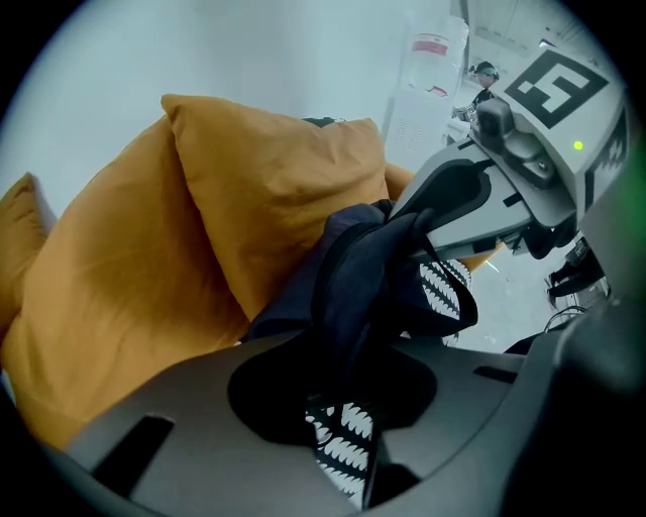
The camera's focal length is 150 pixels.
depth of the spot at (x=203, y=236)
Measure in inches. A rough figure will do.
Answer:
6in.
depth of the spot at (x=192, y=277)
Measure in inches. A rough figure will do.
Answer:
6in.
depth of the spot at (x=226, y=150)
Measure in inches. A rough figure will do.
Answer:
4in.
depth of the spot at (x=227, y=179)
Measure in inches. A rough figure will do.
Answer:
5in.
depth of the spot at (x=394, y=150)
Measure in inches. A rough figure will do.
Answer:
28in.
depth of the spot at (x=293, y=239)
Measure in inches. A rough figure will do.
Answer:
8in.
